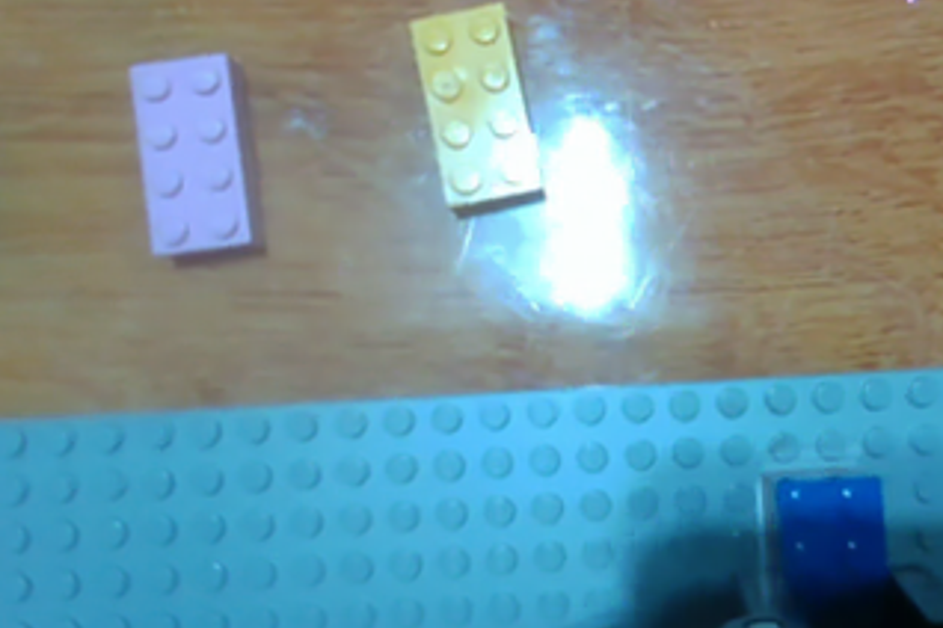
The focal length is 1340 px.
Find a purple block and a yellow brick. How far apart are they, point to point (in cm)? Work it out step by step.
Purple block: pixel (188, 105), depth ≈ 22.2 cm
Yellow brick: pixel (464, 48), depth ≈ 22.4 cm
Offset across the image ≈ 4.6 cm
Depth offset = 22.4 - 22.2 = 0.2 cm
Straight-line distance = √(offset across the image² + depth offset²) = √(4.6² + 0.2²) = 4.6 cm
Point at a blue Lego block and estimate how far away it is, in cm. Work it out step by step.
Location: (834, 558)
Edge pixels: (778, 544), (884, 536)
Size in pixels = √((884 - 778)² + (544 - 536)²) = 106 px
True size ≈ 1.5 cm
Distance = focal length × true size / size in pixels = 1340 × 1.5 / 106 = 19.0 cm
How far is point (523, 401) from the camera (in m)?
0.22
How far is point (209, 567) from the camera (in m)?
0.22
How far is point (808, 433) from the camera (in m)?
0.22
